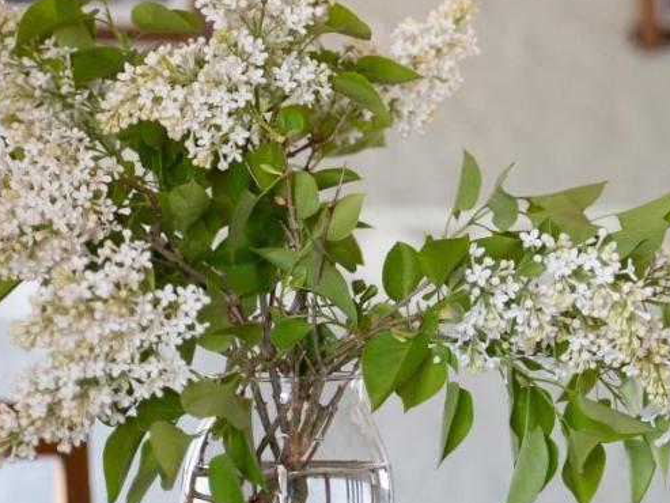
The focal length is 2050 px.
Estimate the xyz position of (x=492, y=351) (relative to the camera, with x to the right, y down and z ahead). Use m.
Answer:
(0.11, 0.07, 1.50)

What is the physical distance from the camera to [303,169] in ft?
5.24

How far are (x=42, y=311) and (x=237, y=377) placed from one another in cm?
17

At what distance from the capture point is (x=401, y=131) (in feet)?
5.35

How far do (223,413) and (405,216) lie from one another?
2.64 metres

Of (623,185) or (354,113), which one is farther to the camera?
(623,185)

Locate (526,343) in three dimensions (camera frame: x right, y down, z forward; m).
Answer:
(0.14, 0.07, 1.47)

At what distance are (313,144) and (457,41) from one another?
143 mm

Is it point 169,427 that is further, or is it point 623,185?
point 623,185

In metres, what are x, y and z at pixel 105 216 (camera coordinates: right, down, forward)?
(-0.16, -0.02, 1.47)

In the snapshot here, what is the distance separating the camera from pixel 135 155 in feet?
5.61

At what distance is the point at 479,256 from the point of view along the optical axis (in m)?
1.49

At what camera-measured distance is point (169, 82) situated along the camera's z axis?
1.48m

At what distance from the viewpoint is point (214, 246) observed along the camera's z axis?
158 cm

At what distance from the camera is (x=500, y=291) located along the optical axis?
1.47 metres

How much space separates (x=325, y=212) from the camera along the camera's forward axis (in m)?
1.53

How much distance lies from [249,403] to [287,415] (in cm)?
6

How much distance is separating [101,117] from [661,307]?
423mm

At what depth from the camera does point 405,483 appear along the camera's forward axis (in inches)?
159

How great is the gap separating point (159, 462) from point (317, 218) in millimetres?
219

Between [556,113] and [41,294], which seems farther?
[556,113]
